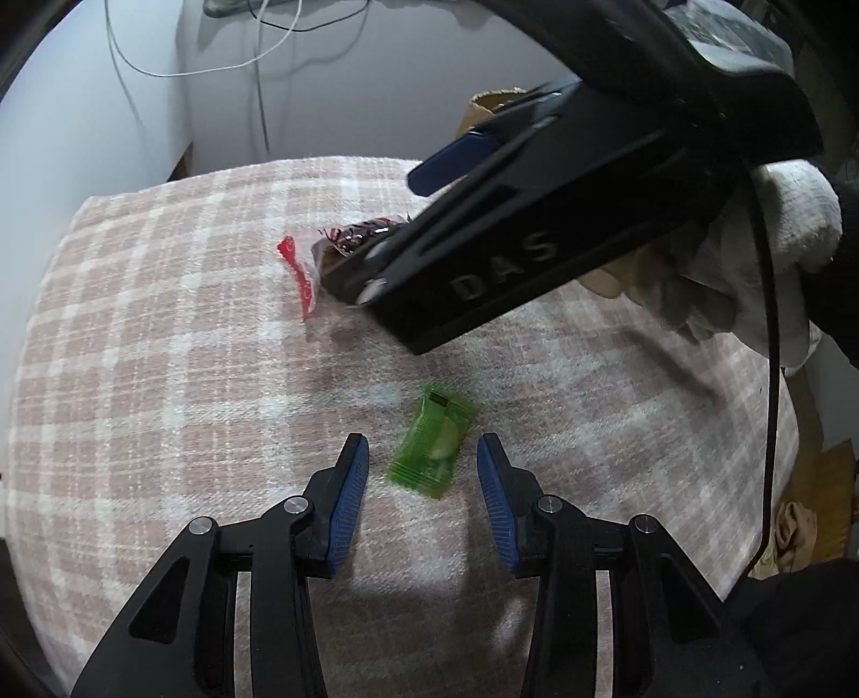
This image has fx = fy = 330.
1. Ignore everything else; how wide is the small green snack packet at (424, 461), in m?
0.022 m
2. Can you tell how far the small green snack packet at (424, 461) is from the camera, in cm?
12.8 cm
